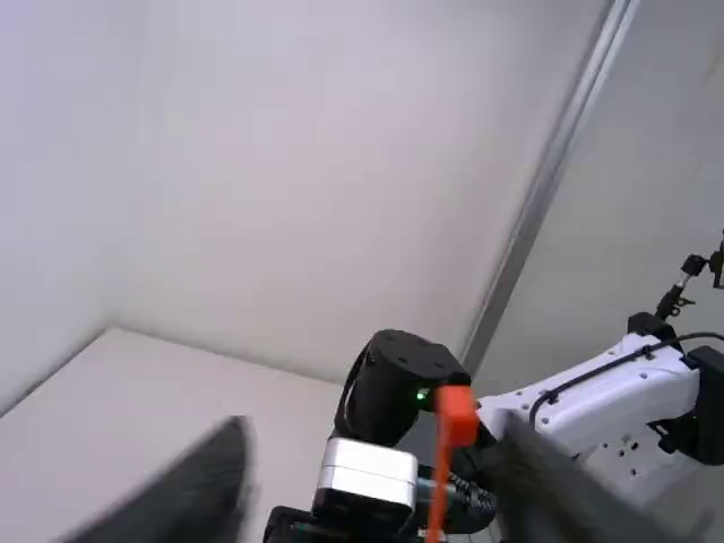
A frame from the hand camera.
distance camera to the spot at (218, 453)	7.4 centimetres
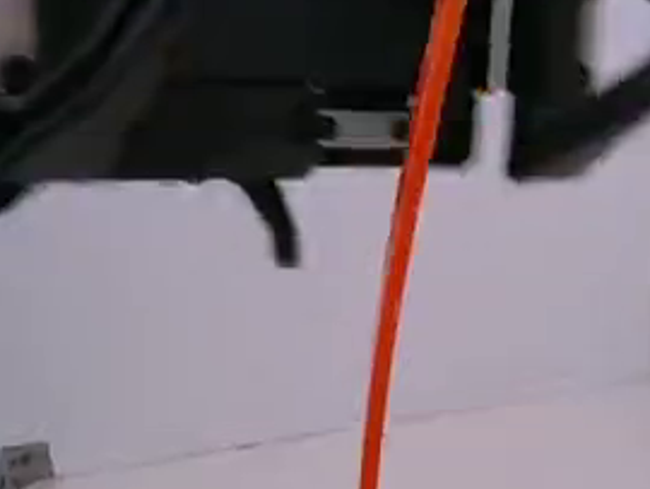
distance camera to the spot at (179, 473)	87.0 centimetres
